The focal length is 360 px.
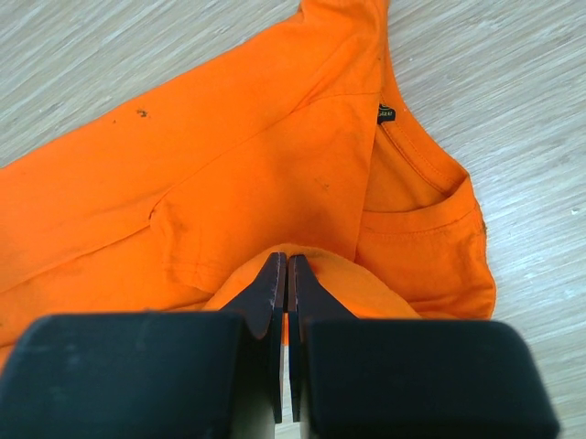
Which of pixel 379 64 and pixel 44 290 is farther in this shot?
pixel 44 290

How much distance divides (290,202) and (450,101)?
0.13m

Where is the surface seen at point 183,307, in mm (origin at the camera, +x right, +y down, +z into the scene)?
(-97, 78, 314)

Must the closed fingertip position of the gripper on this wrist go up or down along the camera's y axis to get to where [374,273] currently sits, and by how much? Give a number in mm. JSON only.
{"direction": "down", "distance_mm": 22}

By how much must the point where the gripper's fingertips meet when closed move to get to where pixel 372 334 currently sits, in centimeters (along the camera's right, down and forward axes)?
(1.0, -0.7, -11.6)

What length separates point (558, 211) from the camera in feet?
0.78

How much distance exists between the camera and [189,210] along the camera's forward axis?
295 millimetres

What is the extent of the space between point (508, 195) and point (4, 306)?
0.47 m

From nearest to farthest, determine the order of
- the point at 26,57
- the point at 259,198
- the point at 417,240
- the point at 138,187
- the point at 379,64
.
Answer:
the point at 379,64
the point at 417,240
the point at 259,198
the point at 138,187
the point at 26,57

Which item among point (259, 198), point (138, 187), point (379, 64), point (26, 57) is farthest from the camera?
point (26, 57)

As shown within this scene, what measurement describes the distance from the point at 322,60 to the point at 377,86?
4.3 centimetres

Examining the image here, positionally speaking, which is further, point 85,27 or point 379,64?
point 85,27

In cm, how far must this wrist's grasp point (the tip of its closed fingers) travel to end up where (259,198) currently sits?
13.9

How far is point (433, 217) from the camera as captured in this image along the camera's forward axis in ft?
0.81

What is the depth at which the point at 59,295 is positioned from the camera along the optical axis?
34.5 centimetres

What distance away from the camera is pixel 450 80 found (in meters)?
0.25

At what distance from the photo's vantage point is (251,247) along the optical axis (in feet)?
0.94

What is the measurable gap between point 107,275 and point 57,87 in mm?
180

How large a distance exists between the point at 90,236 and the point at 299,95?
0.742 ft

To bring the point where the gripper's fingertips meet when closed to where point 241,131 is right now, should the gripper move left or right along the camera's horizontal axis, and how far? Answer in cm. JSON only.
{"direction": "left", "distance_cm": 3.8}

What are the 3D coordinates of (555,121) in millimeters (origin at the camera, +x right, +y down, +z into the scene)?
(172, -65, 234)

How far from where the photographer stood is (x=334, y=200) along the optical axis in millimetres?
267

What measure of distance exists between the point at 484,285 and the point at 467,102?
5.00 inches

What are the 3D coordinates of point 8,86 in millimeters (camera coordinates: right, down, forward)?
(-273, -127, 339)

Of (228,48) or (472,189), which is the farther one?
(228,48)

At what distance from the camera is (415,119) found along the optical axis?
252 mm

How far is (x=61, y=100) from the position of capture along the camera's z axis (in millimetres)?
326
